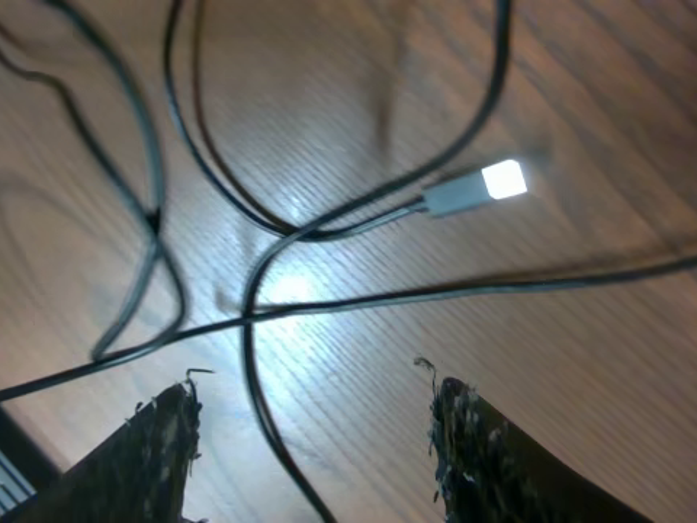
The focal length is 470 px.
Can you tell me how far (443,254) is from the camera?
22.2cm

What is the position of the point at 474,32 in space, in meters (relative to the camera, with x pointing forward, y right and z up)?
(0.196, 0.050, 0.093)

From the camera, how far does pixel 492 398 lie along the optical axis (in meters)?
0.234

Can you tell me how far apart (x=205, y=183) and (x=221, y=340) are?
0.092m

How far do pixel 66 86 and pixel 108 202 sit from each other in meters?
0.071

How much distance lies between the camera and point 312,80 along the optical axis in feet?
0.715

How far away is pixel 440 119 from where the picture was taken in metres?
0.208

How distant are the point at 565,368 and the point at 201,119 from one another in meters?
0.213

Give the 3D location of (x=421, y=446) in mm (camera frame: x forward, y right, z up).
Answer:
(252, 38, -97)

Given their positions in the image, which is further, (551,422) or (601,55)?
(551,422)

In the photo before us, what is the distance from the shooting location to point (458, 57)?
7.86 inches

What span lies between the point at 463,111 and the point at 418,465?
0.180m

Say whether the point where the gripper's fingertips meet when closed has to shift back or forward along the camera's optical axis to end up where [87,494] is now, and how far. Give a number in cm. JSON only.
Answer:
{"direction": "back", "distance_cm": 3.8}

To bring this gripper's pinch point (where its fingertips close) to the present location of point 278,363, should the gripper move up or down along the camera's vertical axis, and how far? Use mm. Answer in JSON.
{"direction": "down", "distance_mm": 24}

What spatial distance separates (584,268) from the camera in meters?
0.208

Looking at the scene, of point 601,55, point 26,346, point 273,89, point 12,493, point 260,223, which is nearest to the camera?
point 601,55

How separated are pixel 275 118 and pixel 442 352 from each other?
0.140 meters

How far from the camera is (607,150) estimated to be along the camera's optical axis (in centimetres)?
19.4

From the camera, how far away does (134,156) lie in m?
0.256

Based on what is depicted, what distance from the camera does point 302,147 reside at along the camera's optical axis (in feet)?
0.747

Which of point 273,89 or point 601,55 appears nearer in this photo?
point 601,55

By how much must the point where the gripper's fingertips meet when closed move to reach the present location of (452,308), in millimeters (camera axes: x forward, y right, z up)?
(134, 58, 12)

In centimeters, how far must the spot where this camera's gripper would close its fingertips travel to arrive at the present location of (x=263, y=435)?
20.3

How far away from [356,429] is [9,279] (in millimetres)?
265

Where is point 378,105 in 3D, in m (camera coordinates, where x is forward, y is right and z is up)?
(0.213, 0.013, 0.070)

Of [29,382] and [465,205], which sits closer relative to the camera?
[465,205]

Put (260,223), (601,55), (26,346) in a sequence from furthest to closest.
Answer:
(26,346), (260,223), (601,55)
